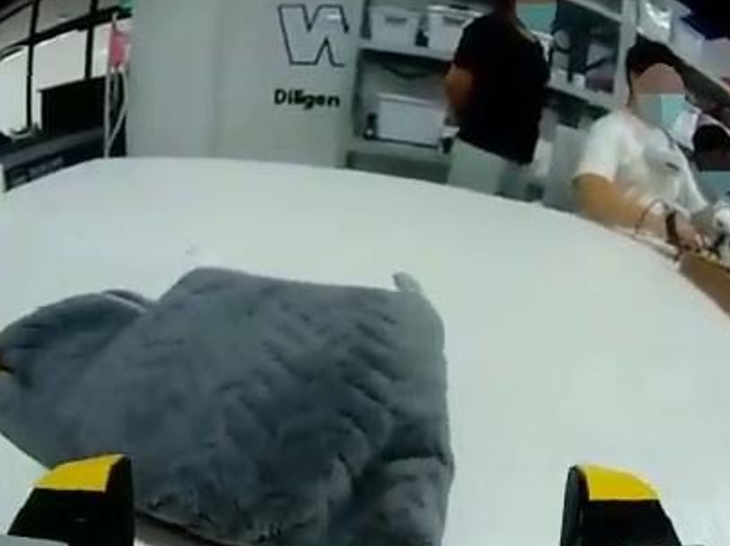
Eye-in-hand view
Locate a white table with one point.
(604, 350)

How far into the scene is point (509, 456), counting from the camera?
20.9 centimetres

